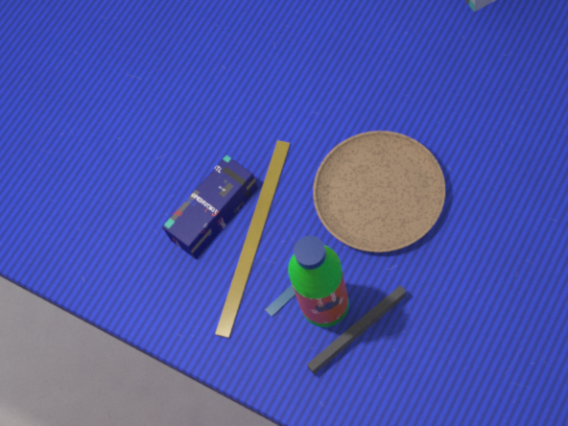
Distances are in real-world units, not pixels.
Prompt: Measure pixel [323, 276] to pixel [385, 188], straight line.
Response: 21.0 cm

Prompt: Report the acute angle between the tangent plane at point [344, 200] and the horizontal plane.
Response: 0 degrees

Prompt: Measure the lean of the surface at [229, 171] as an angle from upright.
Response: 90 degrees

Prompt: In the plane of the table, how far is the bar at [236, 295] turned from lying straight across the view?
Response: 74 degrees

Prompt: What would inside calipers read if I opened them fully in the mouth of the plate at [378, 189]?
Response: 14.5 cm

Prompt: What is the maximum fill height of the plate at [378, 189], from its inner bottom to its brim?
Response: 1.3 cm

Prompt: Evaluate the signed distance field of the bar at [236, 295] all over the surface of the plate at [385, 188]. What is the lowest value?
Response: 4.5 cm

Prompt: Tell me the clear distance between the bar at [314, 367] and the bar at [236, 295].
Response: 9.4 cm

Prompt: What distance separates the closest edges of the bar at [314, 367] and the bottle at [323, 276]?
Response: 1.7 cm

